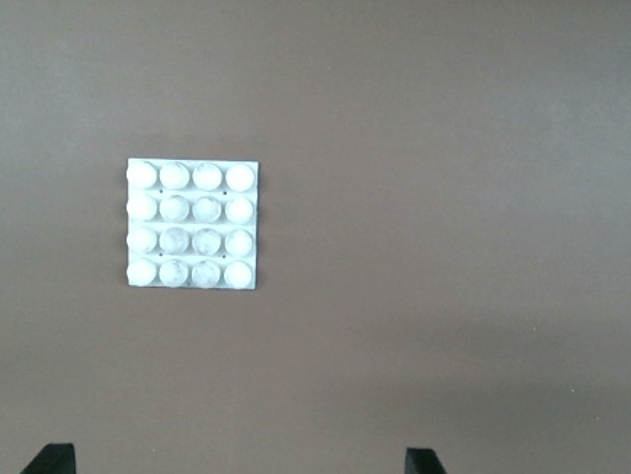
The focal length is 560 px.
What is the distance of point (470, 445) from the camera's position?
591 mm

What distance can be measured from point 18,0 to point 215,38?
0.195m

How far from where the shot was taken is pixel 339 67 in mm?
556

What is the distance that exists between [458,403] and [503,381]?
0.052m

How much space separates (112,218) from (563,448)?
525 millimetres

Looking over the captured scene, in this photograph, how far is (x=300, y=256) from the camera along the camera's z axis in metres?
0.568

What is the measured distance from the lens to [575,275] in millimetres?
584

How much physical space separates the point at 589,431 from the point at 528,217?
236mm

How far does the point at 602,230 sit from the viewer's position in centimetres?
58.2

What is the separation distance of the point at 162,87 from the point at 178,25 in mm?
62

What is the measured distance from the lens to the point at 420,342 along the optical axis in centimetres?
58.1

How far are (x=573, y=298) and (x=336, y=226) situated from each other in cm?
25.4

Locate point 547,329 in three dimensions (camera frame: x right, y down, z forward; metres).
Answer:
(0.237, 0.095, 0.587)

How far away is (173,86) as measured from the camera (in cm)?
54.8

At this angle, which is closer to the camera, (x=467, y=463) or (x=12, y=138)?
(x=12, y=138)

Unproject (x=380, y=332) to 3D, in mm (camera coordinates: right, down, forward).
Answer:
(66, 98, 578)

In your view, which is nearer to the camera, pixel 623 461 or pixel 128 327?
pixel 128 327

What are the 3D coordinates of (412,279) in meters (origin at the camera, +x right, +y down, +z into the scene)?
(0.097, 0.044, 0.576)

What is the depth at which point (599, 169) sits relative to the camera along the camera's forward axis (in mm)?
577

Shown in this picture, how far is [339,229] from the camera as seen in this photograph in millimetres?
568

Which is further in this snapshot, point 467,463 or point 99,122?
point 467,463
